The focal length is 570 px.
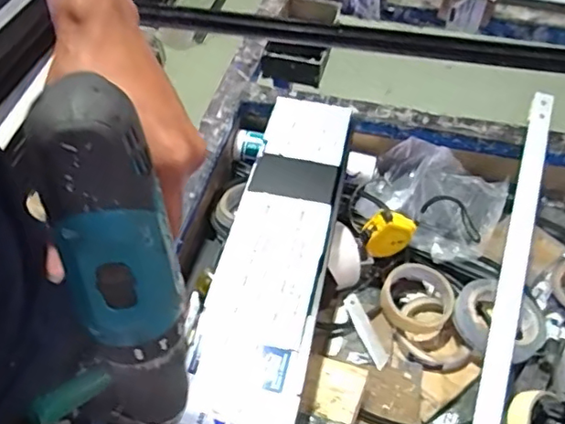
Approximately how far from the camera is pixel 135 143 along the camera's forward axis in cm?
25.7

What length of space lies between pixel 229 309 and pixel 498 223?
452 millimetres

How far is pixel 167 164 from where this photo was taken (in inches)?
12.28

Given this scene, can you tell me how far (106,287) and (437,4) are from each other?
0.95 m

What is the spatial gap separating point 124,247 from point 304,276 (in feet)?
1.10

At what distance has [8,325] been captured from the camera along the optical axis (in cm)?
39.9

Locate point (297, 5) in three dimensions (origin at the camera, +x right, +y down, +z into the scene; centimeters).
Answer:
(2.8, -38.3, 106.6)

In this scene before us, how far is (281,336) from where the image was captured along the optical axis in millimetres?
546

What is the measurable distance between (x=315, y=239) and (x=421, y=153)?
0.985 ft

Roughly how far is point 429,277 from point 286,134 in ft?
0.86

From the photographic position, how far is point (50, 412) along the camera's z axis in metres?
0.48

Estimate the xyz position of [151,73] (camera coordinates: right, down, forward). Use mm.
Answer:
(-76, -81, 334)

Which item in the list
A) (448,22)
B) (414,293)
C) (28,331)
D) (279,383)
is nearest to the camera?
(28,331)

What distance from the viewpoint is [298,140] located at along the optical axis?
2.369ft

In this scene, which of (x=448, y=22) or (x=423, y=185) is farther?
(x=448, y=22)

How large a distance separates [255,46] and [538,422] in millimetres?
678

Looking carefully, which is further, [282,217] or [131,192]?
[282,217]

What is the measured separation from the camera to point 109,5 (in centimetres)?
32.7

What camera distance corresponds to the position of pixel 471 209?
81.6 centimetres

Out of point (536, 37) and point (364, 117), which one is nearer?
point (364, 117)

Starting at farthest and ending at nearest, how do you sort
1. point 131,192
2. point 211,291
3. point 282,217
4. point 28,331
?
1. point 282,217
2. point 211,291
3. point 28,331
4. point 131,192

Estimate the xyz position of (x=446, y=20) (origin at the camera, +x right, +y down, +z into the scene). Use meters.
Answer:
(0.289, -0.337, 1.010)

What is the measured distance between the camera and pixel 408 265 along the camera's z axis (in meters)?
0.74
